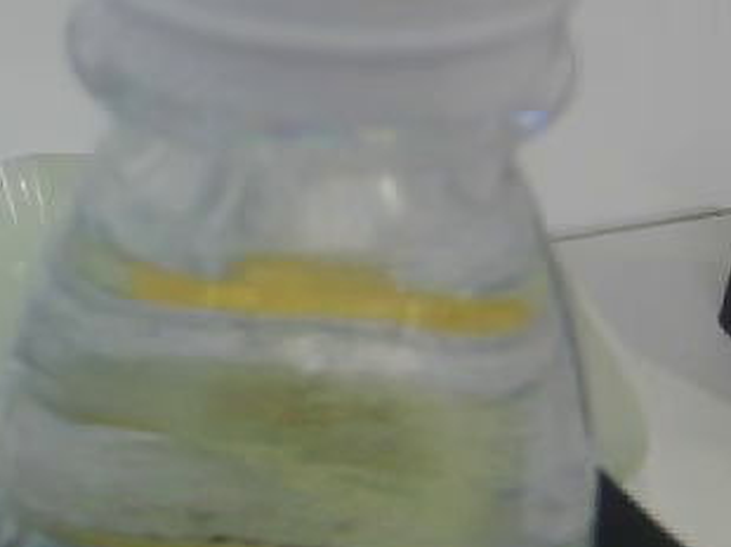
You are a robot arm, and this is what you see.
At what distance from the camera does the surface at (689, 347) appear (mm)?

approx. 394 mm

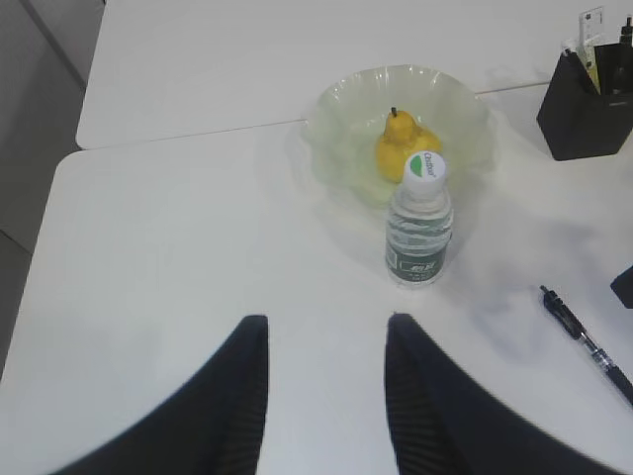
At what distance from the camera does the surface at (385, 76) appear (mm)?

approx. 620 mm

